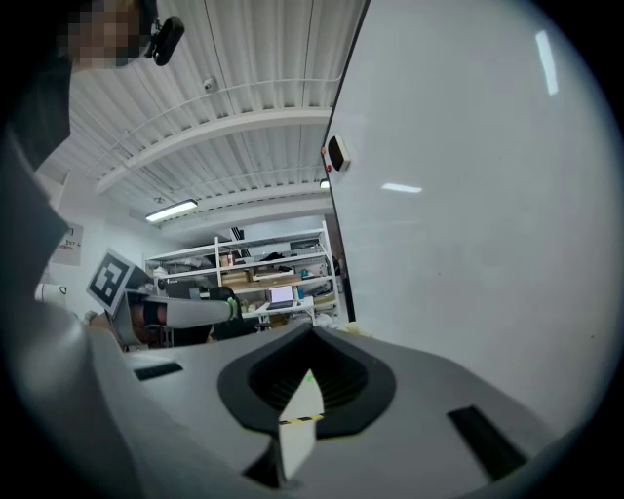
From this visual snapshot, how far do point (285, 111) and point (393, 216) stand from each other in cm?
186.3

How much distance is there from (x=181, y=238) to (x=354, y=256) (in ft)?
14.282

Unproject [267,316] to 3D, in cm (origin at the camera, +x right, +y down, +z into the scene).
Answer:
(-69.9, 107.4, 215.2)

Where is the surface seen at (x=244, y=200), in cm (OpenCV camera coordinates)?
(-138.6, -97.7, 278.9)

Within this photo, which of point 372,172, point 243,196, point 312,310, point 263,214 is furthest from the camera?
point 263,214

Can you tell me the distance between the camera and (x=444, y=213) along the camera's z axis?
15.4 cm

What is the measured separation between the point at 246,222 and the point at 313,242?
162.9 centimetres

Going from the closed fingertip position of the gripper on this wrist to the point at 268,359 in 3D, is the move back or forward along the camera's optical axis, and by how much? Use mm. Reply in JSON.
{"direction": "back", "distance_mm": 48}

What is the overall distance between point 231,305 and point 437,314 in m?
0.293

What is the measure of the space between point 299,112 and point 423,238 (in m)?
1.908

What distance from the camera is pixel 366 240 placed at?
37.3cm

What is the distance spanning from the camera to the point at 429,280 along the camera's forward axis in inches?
7.46

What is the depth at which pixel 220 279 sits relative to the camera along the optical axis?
225.7 centimetres

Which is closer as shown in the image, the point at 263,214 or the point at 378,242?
the point at 378,242

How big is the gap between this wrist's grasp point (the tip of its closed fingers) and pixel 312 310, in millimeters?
1939

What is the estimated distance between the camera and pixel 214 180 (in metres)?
2.227

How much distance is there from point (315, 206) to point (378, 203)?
3194mm

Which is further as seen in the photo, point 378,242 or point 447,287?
point 378,242

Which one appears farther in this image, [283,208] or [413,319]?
[283,208]

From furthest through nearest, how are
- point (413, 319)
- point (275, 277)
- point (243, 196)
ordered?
1. point (243, 196)
2. point (275, 277)
3. point (413, 319)

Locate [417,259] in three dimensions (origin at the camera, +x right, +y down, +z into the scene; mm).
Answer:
(173, 19, 212)

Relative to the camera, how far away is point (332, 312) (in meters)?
2.516

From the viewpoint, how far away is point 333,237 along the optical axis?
17.027 feet

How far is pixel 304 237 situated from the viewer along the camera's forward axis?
2.910 metres

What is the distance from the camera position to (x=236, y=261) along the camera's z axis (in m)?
2.526

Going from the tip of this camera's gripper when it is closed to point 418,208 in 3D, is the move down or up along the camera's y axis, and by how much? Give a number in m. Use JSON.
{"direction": "up", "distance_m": 0.115}

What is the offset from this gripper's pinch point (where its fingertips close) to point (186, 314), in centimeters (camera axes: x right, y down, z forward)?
(-13.0, 2.0, 1.8)
